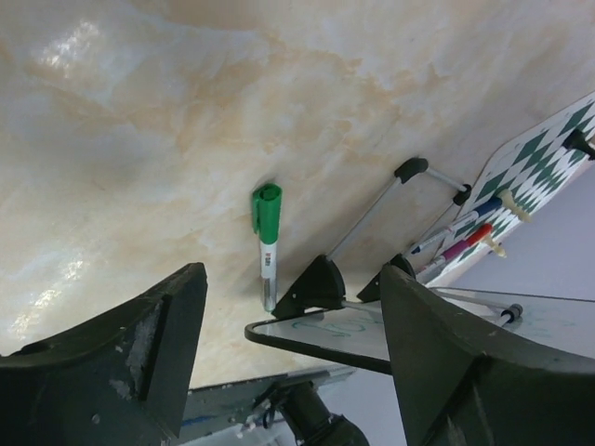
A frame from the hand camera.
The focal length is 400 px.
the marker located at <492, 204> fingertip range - 16.0 inches
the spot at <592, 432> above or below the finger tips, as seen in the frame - below
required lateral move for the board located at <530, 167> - right
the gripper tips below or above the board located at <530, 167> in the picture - below
